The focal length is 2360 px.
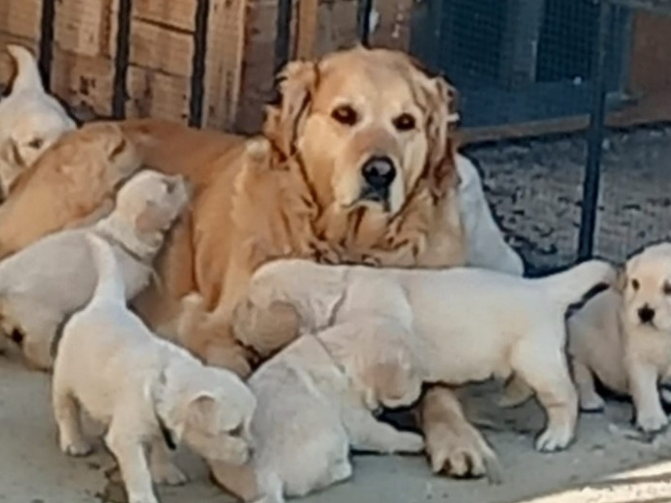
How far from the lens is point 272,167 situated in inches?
188

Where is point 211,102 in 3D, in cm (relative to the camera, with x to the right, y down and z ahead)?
(-33, -39, 624)

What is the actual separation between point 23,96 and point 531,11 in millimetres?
1435

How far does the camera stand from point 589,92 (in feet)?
21.7

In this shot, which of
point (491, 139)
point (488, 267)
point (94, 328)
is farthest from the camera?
point (491, 139)

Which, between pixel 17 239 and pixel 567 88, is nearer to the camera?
pixel 17 239

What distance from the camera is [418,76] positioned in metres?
4.62

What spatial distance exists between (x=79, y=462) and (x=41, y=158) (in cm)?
125

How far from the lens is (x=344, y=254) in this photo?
4696 millimetres

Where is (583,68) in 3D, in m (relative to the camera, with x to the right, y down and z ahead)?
(0.69, -0.51, 6.61)

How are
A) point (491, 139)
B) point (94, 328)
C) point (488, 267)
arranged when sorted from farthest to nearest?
point (491, 139) > point (488, 267) > point (94, 328)

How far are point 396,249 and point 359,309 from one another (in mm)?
419

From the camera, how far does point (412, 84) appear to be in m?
4.59

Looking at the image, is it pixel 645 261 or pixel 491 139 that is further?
pixel 491 139

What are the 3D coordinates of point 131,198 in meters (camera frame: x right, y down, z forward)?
(-0.41, -0.11, 4.72)

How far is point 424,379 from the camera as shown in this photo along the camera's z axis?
4373mm

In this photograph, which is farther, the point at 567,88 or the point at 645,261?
the point at 567,88

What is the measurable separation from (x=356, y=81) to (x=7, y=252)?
996 millimetres

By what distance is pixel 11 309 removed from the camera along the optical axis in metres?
4.70

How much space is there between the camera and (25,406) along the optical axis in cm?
452

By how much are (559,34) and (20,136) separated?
165 centimetres

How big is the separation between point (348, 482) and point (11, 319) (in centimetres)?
90

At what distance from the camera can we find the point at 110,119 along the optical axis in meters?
6.38
